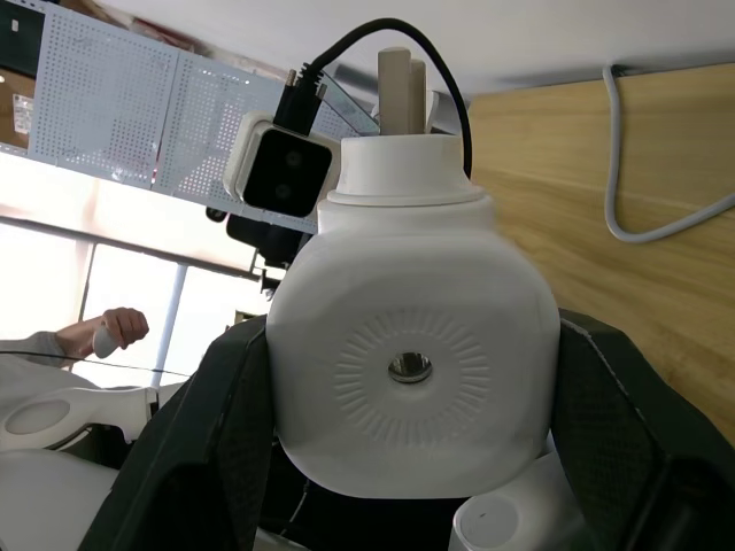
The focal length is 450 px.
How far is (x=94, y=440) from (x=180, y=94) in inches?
54.88

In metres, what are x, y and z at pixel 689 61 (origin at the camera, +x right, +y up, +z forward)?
(0.261, 0.172, 0.359)

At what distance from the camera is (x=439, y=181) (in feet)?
0.28

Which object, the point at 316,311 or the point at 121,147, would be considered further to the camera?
the point at 121,147

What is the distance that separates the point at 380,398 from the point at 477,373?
0.76 inches

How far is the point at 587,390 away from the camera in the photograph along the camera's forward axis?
0.250ft

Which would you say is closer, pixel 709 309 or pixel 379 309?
pixel 379 309

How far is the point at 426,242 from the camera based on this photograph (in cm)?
8.1

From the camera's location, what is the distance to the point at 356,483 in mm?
93

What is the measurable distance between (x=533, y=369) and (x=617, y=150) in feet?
1.25

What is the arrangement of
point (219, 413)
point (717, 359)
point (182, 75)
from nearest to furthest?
1. point (219, 413)
2. point (717, 359)
3. point (182, 75)

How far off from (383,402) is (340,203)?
40 millimetres

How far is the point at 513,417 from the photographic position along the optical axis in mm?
87

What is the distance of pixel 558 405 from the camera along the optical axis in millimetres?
88

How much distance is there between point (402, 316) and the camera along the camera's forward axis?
8.2cm

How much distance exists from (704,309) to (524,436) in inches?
11.18

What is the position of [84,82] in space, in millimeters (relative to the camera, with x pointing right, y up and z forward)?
(-898, 600, 1388)

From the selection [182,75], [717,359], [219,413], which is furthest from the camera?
[182,75]

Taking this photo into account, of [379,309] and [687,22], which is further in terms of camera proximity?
[687,22]

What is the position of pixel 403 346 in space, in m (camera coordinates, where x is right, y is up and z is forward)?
(0.007, -0.014, 0.085)

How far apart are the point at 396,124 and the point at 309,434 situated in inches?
2.62

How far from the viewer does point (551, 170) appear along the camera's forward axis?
19.13 inches

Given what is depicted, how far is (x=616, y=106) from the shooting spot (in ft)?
1.31
